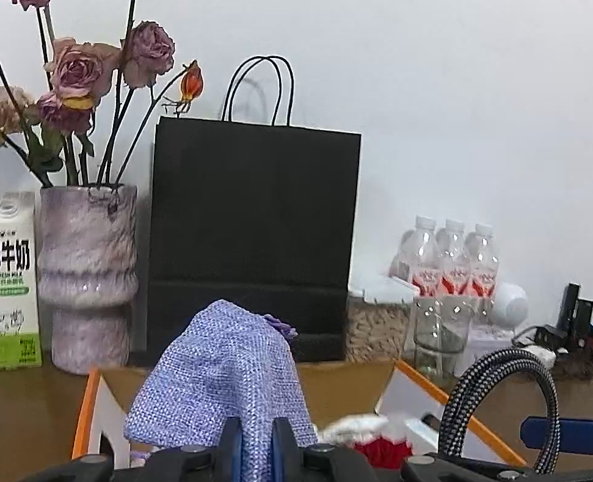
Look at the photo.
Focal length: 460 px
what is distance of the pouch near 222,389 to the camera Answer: 16.5cm
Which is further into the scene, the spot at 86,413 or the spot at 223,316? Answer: the spot at 86,413
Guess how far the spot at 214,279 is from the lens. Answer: 56.0cm
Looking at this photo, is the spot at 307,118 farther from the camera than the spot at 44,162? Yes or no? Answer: yes
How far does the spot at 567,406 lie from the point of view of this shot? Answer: 56.0cm
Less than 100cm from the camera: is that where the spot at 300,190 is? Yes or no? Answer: yes
